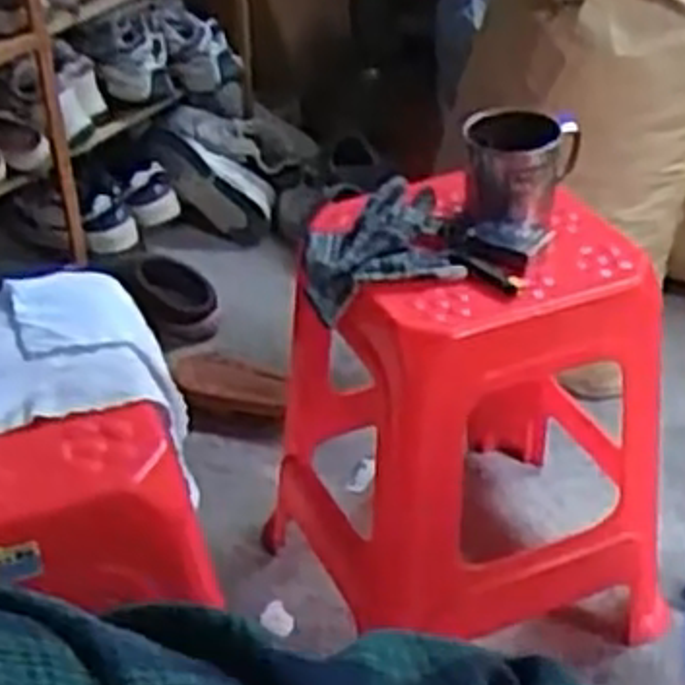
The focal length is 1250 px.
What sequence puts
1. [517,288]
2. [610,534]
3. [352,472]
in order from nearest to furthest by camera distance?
[517,288], [610,534], [352,472]

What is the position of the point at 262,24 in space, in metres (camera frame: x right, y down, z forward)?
(-0.166, -0.659, 2.626)

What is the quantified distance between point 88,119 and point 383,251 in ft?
3.579

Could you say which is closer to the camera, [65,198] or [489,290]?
[489,290]

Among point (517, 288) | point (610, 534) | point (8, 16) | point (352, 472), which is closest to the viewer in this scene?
point (517, 288)

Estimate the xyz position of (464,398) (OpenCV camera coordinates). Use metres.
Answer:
(0.120, 0.056, 1.227)

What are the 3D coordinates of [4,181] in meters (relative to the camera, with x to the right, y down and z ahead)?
(-0.547, -0.260, 2.021)

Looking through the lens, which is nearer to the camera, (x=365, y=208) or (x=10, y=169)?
(x=365, y=208)

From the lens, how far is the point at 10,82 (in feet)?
6.672

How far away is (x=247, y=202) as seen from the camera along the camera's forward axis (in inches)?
90.58

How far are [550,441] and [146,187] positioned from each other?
97.6 cm

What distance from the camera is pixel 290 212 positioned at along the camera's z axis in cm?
233.5

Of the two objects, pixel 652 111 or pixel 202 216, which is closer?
pixel 652 111

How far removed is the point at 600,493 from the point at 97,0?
1202 mm

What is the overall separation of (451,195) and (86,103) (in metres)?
1.000

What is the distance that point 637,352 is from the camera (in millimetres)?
1267

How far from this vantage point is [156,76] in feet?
7.371

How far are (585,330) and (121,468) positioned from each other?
53.9cm

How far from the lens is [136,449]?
2.858 feet

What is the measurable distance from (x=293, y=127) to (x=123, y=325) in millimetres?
1553

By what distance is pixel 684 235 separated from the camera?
2031mm

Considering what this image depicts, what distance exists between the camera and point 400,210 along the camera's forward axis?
1.299 m

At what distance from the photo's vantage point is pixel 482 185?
1.355m
